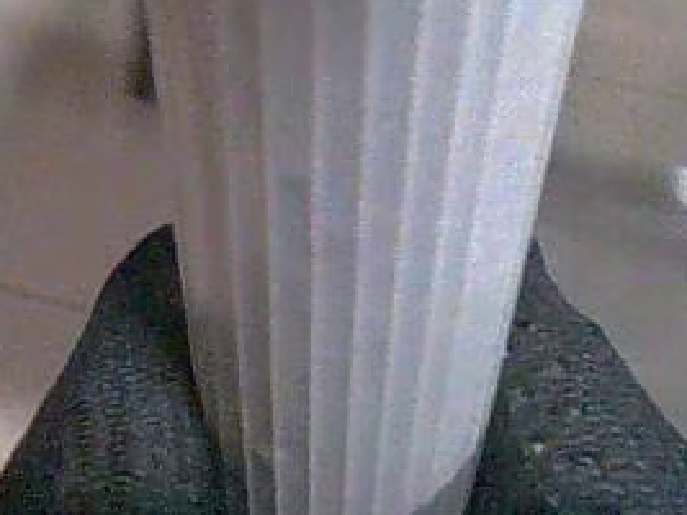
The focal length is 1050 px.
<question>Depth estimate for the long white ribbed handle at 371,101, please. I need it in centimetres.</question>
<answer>5 centimetres from the camera.</answer>
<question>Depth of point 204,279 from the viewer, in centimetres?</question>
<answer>6 centimetres.</answer>
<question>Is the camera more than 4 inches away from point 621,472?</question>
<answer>No</answer>
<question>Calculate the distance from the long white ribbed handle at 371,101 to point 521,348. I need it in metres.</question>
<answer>Somewhere around 0.03 metres.</answer>
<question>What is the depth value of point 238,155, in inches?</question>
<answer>Roughly 2 inches from the viewpoint.</answer>
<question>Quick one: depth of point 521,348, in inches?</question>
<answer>Looks like 3 inches.</answer>
